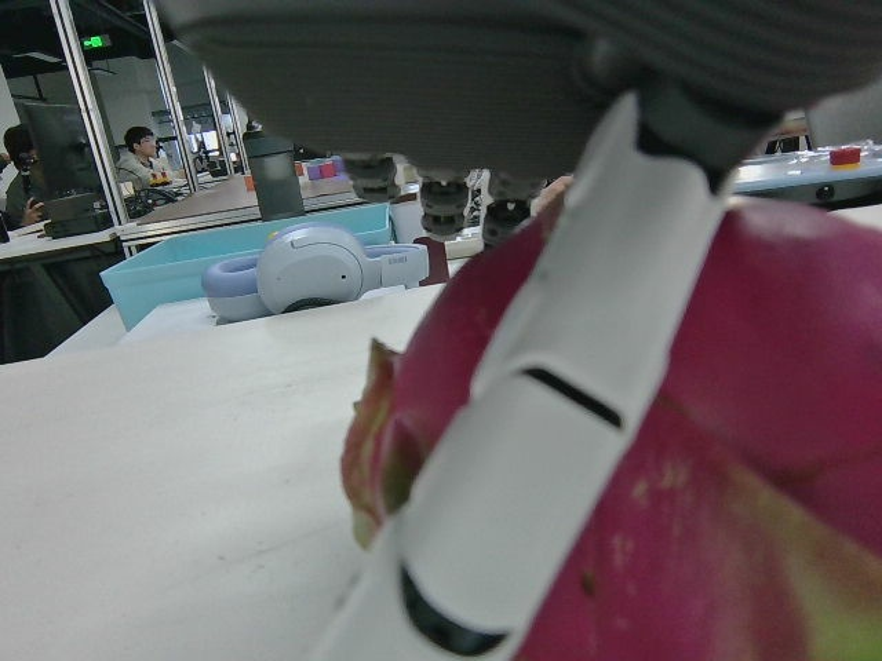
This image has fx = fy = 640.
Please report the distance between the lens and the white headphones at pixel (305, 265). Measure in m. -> 0.509 metres
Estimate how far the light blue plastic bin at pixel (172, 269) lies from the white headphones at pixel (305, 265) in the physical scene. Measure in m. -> 0.257 metres
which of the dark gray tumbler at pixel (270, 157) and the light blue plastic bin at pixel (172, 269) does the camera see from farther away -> The dark gray tumbler
